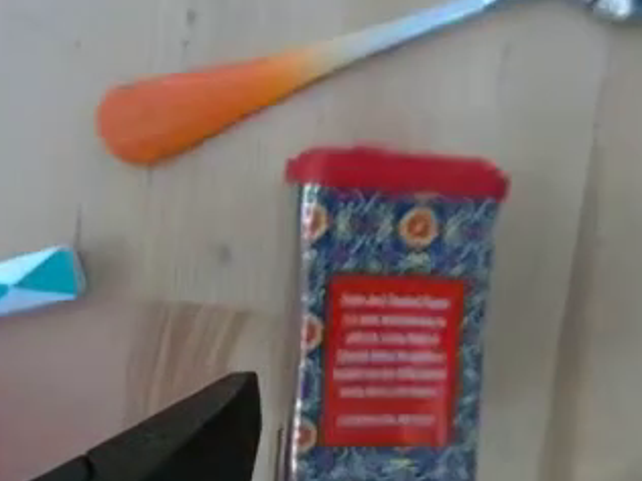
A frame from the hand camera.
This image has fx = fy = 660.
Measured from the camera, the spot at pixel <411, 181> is 12.9 cm away.
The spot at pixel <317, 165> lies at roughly 13.0 cm from the camera.
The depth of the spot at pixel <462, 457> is 13.5 cm.
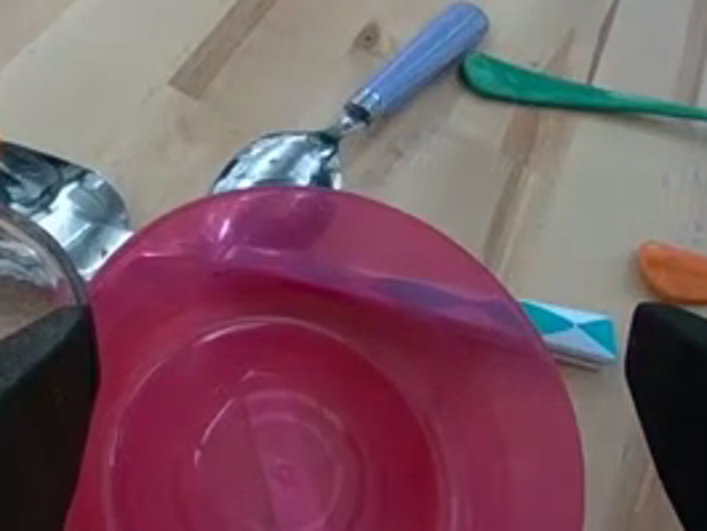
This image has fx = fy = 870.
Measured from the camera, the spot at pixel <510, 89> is 32.4 cm away.
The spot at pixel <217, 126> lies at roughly 27.5 cm from the camera.
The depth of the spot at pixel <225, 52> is 29.3 cm.
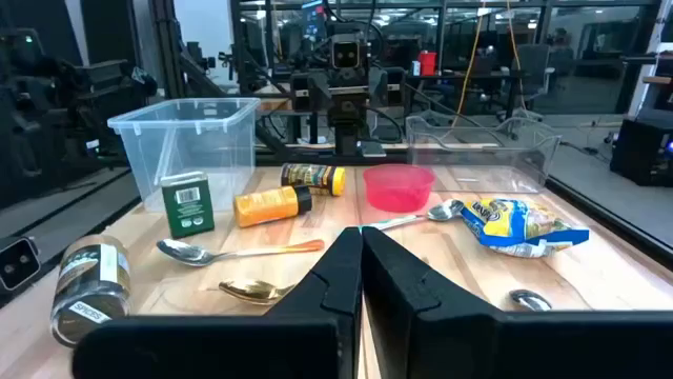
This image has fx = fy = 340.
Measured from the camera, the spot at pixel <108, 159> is 78.2 cm away.
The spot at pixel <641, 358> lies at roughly 3.4 cm from the camera.
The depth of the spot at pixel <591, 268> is 40.0 cm.
